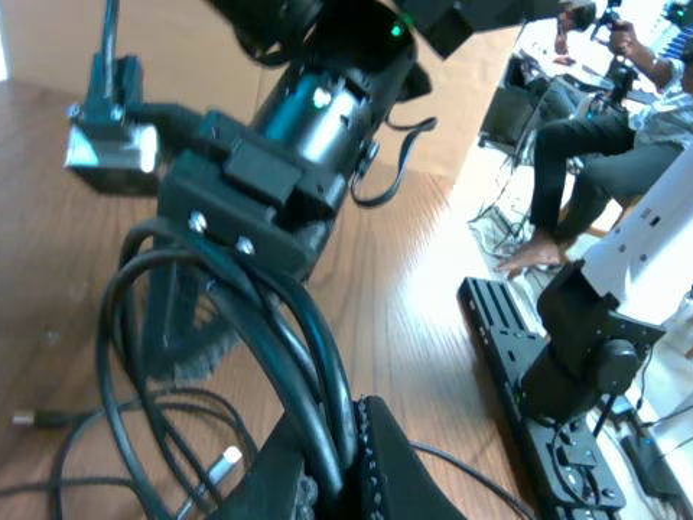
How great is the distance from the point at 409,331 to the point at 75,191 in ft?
1.488

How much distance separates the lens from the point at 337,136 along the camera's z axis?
0.212 metres

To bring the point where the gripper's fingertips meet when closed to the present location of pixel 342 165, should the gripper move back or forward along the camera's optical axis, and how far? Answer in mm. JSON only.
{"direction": "forward", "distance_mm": 123}

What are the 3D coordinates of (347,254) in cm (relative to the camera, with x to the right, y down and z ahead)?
(0.0, -0.7, 63.2)

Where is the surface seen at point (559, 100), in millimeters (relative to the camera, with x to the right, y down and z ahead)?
(1270, -953, 2800)

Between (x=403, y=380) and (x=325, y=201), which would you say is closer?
(x=325, y=201)

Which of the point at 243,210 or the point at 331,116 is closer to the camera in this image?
the point at 243,210

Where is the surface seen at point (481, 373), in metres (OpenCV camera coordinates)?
(0.146, 0.123, 0.510)

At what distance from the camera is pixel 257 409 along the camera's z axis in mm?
404

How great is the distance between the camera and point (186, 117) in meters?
0.197

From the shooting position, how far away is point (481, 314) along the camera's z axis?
561 millimetres

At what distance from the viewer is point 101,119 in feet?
0.668

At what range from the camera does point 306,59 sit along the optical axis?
0.712 ft

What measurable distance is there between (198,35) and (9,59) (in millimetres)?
319

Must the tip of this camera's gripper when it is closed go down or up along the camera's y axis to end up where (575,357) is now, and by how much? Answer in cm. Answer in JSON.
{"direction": "down", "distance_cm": 4.4}

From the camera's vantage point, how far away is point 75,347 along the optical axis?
406mm

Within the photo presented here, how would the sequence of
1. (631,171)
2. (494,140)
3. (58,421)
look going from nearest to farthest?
(58,421)
(631,171)
(494,140)

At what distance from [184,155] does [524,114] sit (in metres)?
3.342

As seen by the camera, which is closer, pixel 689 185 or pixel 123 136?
pixel 123 136

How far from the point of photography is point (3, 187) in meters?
0.561

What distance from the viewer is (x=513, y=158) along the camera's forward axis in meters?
3.246

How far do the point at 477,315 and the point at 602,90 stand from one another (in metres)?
2.178

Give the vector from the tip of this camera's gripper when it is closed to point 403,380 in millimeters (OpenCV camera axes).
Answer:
(59, 88, 379)

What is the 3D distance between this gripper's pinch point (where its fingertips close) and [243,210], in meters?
0.102

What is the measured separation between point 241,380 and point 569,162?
6.125ft

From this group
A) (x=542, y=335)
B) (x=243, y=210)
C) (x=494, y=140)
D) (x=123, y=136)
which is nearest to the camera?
(x=243, y=210)

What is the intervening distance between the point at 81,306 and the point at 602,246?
465 mm
